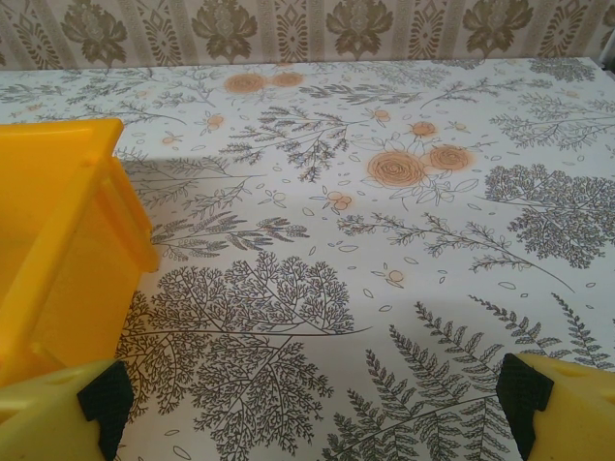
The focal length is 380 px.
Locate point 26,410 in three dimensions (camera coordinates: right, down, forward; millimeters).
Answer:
(-51, 32, 68)

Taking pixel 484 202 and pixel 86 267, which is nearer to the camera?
pixel 86 267

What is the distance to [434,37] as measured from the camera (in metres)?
0.396

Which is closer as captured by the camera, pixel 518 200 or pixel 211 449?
pixel 211 449

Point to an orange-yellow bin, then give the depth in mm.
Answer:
(65, 222), 142 mm

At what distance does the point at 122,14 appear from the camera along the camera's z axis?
1.270 ft

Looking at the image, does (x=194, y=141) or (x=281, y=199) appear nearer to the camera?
(x=281, y=199)

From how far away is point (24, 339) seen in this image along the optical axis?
0.116 metres

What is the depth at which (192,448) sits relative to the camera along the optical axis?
155 millimetres

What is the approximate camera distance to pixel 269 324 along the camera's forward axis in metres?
0.191

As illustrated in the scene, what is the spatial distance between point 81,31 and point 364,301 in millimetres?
422

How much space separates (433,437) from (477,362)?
4.1cm

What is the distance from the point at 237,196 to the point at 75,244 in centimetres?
11.8

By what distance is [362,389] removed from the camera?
168 mm

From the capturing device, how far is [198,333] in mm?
190

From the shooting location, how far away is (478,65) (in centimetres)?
36.7

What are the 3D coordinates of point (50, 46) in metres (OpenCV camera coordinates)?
(-0.283, -0.203, 0.414)

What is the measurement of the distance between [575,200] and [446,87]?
156 millimetres
